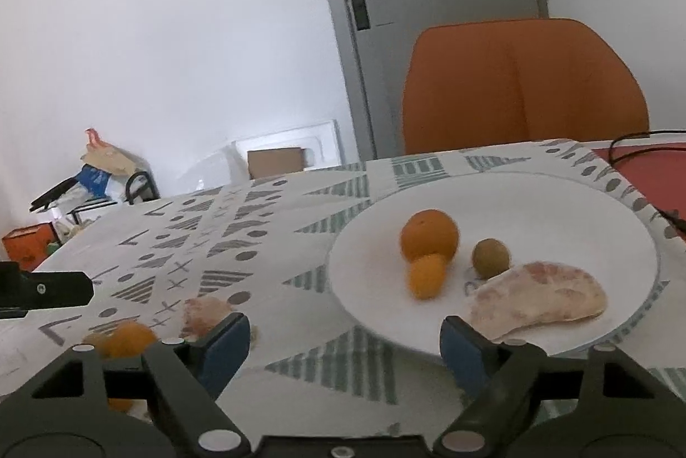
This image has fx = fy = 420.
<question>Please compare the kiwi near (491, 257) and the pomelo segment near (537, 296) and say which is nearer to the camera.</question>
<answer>the pomelo segment</answer>
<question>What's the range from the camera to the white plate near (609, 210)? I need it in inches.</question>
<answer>9.5 inches</answer>
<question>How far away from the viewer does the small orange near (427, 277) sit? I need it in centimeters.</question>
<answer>24.9 centimeters</answer>
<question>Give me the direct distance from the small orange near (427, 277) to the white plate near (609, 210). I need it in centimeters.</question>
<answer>13.7 centimeters</answer>
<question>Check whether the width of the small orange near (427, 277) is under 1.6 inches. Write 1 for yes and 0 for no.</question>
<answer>1</answer>
